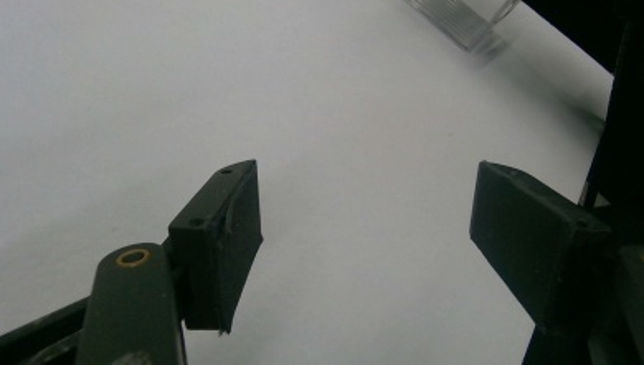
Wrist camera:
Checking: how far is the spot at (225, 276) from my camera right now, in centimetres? Its depth is about 7.5 cm.
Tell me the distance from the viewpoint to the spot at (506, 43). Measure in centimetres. The depth is 40.1 cm.
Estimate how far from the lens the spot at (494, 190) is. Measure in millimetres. The camera is 96 mm from the spot at (494, 190).
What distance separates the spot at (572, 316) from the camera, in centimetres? It's about 7.4 cm away.
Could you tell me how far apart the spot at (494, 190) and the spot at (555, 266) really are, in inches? That's roughly 1.1 in.
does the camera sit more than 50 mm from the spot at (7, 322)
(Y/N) Y
